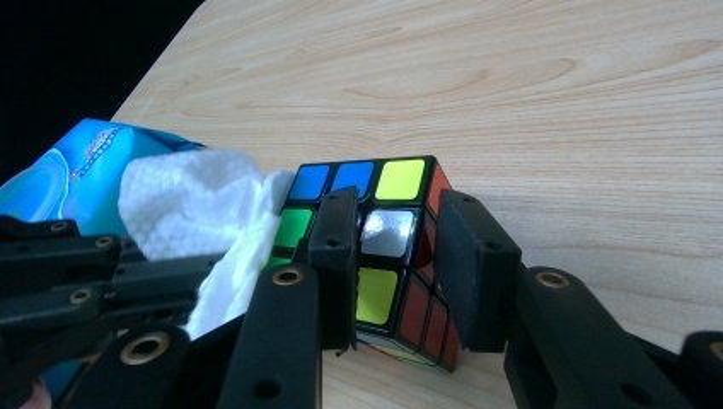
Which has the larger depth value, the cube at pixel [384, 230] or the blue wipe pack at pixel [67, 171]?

The blue wipe pack sits farther back.

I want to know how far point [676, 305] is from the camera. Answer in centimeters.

It's roughly 11.2 cm from the lens.

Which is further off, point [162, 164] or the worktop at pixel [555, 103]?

That would be the worktop at pixel [555, 103].

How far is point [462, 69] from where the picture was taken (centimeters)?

I'd estimate 21.2 cm.

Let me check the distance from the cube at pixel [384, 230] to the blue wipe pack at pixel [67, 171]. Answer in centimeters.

That's roughly 24.5 cm.

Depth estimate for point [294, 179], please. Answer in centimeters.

It's roughly 12.2 cm from the lens.

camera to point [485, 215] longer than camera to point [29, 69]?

No

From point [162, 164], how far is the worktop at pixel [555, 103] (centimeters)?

About 16.6 cm.

